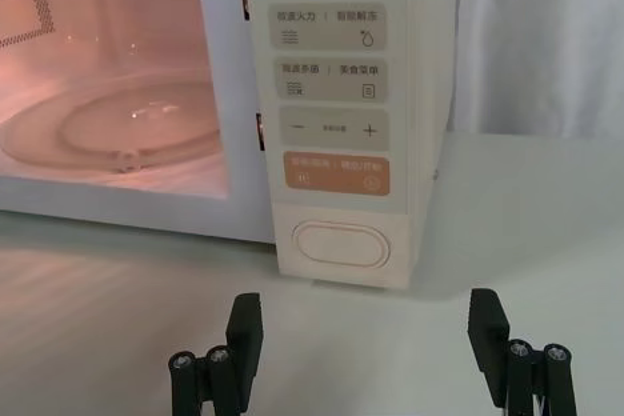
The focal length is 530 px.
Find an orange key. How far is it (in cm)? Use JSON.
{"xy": [338, 174], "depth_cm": 28.5}
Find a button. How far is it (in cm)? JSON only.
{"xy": [342, 244], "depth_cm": 30.5}
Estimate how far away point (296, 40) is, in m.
0.260
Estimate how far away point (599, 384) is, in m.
0.260
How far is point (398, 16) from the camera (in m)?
0.244
